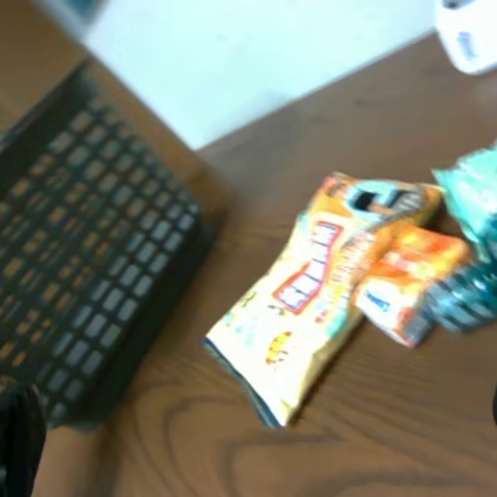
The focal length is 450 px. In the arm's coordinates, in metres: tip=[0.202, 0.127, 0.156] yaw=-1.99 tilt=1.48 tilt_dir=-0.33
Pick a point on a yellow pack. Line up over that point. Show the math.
Yellow pack: pixel (275, 340)
Spot straight below the gripper: below the picture
Offset right in the picture ≈ -0.096 m
Offset up in the picture ≈ 0.191 m
Picture right, in the arm's axes = (cos(yaw), sin(yaw)) = (cos(-1.99), sin(-1.99)) = (-0.407, -0.913)
Picture up, in the arm's axes = (-sin(yaw), cos(yaw)) = (0.913, -0.407)
Move = offset right × picture right + offset up × picture up = -0.096 × (-0.407, -0.913) + 0.191 × (0.913, -0.407) = (0.213, 0.010) m
Target = tip + move = (0.202, 0.127) + (0.213, 0.010) = (0.415, 0.137) m
Distance to move = √(0.213² + 0.010²) = 0.213 m
Lined up to begin with (within 0.02 m)? 0.213 ≥ 0.02, so no
